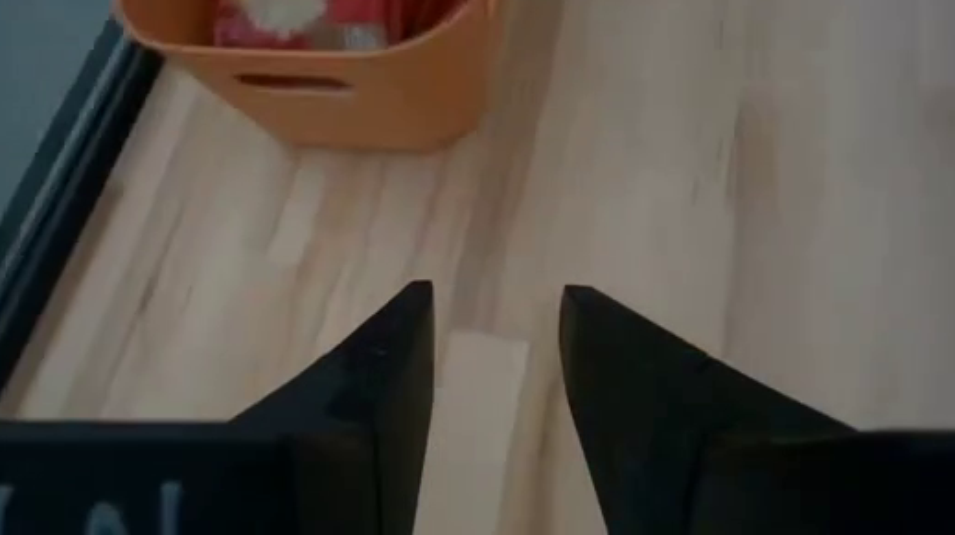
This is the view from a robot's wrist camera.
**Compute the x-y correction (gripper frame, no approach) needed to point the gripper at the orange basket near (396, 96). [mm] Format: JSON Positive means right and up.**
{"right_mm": -37, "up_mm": 9}

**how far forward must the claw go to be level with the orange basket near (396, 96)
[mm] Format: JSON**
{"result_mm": 189}

